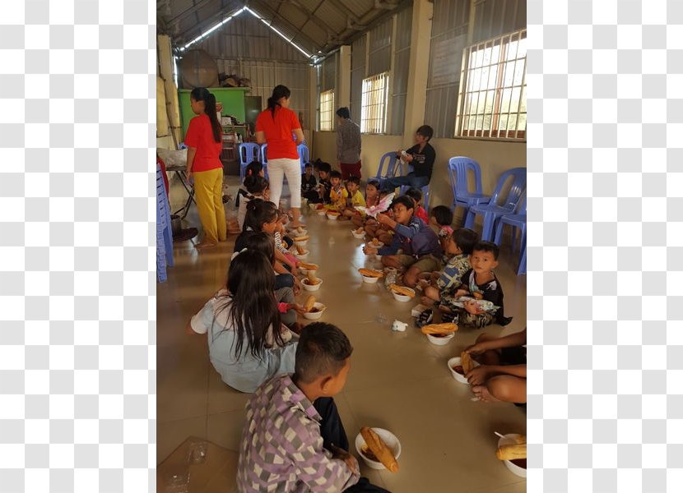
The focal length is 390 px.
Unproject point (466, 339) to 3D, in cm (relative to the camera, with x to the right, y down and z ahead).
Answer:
(77, 58, 239)

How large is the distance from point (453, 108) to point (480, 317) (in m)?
3.90

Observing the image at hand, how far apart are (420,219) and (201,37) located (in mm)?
12559

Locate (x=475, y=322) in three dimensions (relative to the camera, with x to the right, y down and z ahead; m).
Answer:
(0.86, 0.49, 2.47)

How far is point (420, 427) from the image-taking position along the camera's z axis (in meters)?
1.68

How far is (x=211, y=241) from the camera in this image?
424cm

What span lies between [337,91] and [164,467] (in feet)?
33.9

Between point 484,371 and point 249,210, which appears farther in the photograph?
point 249,210

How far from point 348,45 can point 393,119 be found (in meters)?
3.56

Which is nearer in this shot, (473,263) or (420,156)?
(473,263)

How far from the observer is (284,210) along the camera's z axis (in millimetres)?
5652

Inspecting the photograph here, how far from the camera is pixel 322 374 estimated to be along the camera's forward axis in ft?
3.77

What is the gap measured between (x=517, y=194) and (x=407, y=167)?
99.4 inches

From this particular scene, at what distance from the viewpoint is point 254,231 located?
2754 millimetres

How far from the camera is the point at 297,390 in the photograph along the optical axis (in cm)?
114

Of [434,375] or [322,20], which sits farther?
[322,20]

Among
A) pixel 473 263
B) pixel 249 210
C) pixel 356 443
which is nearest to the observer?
pixel 356 443

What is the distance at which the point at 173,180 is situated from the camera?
27.8 ft

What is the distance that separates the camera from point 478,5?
479 cm

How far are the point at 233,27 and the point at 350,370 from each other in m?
14.3

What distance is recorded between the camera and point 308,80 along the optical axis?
550 inches

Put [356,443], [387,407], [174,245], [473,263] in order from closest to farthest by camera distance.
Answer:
[356,443], [387,407], [473,263], [174,245]

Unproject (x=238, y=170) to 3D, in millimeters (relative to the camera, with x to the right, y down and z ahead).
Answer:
(-2868, -2114, 10703)
